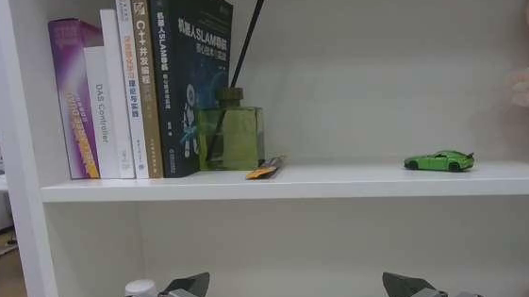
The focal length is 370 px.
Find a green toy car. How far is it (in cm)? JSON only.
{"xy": [438, 161], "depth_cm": 45.5}
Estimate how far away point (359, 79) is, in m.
0.615
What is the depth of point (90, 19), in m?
0.552
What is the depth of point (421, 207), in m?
0.650
